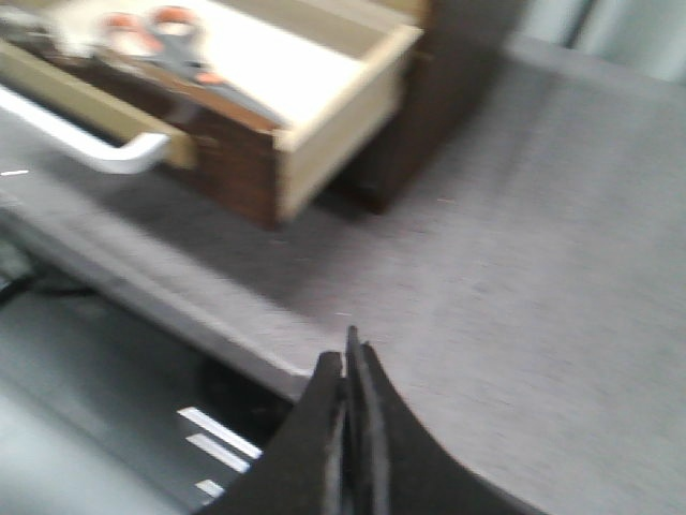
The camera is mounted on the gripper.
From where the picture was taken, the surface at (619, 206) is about 53 cm away.
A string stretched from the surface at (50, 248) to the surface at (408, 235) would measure 32 cm.
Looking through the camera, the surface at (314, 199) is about 50 cm away.
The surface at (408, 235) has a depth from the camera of 47 cm.
